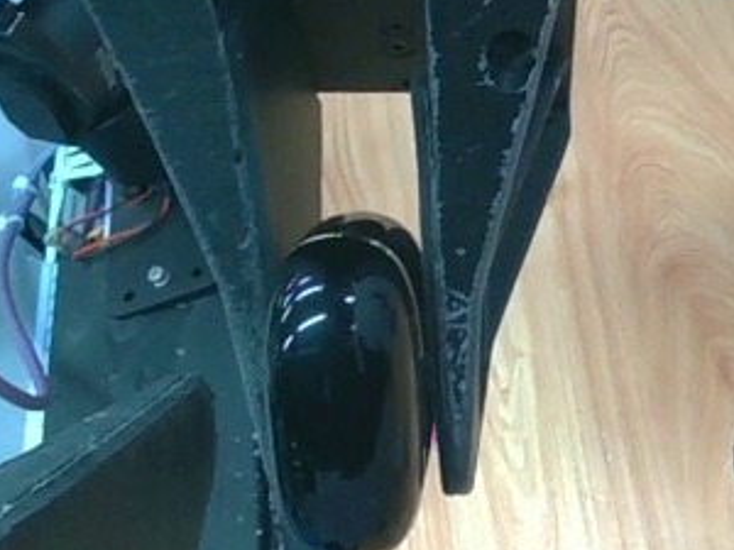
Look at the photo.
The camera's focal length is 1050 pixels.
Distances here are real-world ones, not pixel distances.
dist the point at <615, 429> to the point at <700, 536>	5.6 cm
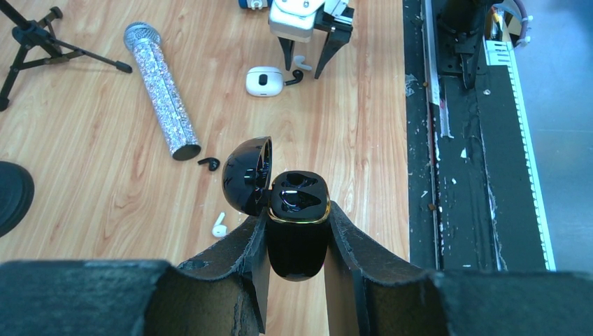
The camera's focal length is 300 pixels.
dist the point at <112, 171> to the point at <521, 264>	52.7 cm
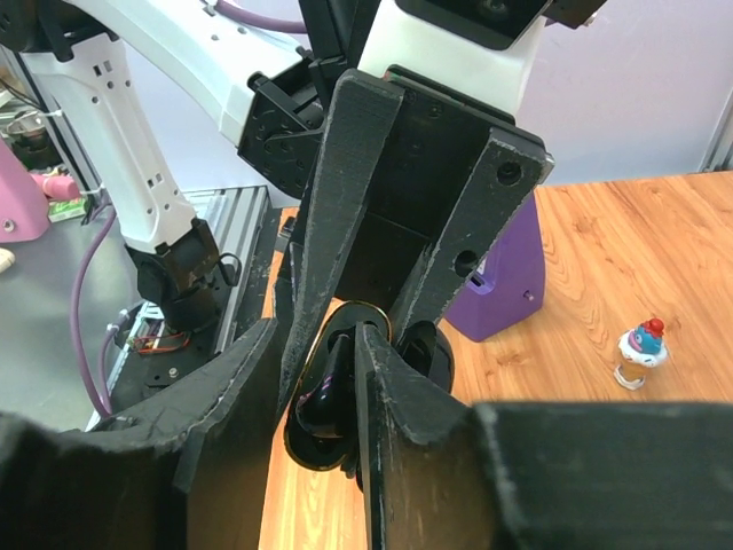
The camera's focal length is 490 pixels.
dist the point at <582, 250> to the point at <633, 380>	21.3 cm
